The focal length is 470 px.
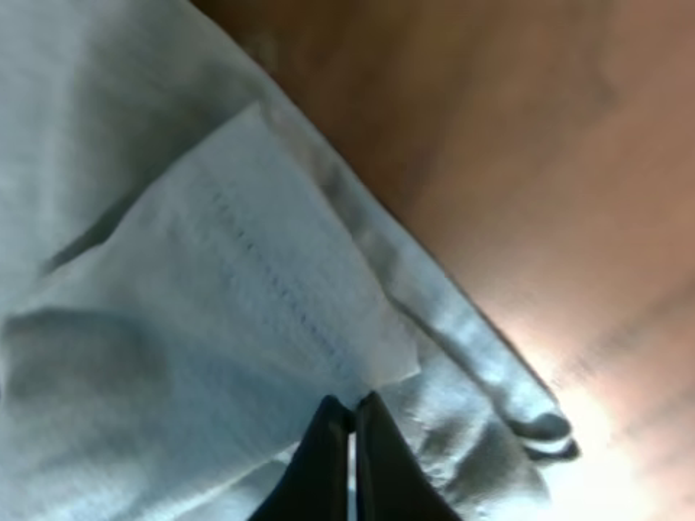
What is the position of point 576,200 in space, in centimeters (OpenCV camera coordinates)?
(5.0, -1.3, 10.2)

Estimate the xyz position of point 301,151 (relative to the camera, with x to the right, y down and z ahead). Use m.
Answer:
(-0.009, -0.023, 0.097)

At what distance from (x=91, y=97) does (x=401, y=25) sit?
65 millimetres

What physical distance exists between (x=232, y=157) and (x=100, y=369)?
0.06 metres

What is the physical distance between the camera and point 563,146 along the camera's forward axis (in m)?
0.10

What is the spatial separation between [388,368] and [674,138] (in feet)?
0.26

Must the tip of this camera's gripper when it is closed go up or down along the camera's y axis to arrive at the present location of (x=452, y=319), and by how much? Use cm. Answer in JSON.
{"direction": "up", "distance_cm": 2.1}

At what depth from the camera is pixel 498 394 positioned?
0.11 m

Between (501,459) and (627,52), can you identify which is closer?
(627,52)

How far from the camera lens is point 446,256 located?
10.5 cm

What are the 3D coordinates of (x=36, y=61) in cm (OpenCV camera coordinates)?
(-6.3, -4.0, 9.4)

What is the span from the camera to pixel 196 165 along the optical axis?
0.10 meters

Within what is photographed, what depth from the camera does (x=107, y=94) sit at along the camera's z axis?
95mm

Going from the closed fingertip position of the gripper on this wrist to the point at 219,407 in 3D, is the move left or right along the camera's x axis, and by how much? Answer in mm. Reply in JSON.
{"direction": "left", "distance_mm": 29}

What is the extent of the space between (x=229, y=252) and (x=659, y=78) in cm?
9.5

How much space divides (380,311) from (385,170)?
0.03m

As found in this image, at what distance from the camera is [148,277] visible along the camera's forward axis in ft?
0.33

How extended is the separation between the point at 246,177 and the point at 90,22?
4.3 centimetres

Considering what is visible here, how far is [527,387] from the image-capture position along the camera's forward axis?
0.11 meters

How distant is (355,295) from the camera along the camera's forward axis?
10.2 cm

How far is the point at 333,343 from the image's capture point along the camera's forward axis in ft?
0.34

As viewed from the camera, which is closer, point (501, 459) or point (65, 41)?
point (65, 41)

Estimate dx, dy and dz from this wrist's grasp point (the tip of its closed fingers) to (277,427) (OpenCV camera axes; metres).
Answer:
(-0.016, 0.005, 0.015)

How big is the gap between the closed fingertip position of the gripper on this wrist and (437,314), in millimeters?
33
